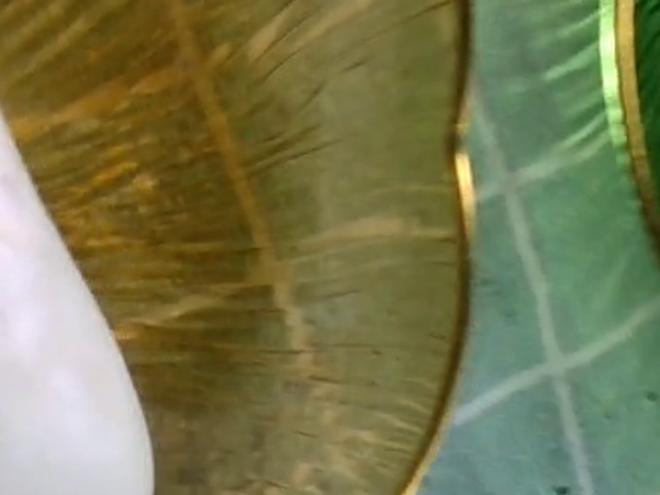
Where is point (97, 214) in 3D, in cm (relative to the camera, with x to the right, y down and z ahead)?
(-4.1, -0.6, 25.4)

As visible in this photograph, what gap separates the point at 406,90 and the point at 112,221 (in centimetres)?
5.9

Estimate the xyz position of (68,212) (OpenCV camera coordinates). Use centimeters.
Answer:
(-4.6, -0.6, 25.2)

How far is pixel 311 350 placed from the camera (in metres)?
0.252

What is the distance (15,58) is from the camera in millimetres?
248

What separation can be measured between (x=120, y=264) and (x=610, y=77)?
10.3 cm

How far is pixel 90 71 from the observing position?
0.825 ft

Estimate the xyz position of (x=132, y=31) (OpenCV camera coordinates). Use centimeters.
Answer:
(-3.4, -3.8, 25.2)

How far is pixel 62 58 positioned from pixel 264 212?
0.142 feet

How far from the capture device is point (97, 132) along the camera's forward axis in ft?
0.829

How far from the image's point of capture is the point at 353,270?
249 mm

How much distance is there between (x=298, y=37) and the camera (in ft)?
0.812

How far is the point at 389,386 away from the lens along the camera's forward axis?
0.807 feet

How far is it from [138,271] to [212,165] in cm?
2.4

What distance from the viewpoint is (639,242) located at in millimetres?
283

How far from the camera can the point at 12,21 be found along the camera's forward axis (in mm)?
247

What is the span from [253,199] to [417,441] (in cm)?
5.4

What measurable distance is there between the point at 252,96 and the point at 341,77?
18 millimetres
